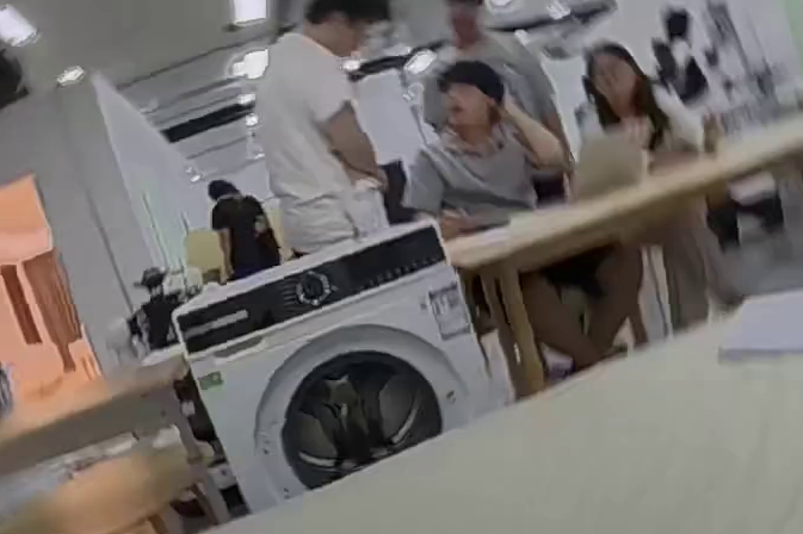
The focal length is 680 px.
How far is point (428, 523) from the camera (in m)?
0.693
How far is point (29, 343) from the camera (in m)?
6.017
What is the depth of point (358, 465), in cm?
144.3
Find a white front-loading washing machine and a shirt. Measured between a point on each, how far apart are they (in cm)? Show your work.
White front-loading washing machine: pixel (340, 358), depth ~ 137.9 cm
Shirt: pixel (301, 91), depth ~ 194.3 cm
Gap in the image plane ~ 75.5 cm
Depth gap = 194.3 - 137.9 = 56.4 cm
Straight-line distance = sqrt(gap in the image plane**2 + depth gap**2) = sqrt(75.5**2 + 56.4**2) = 94.2 cm
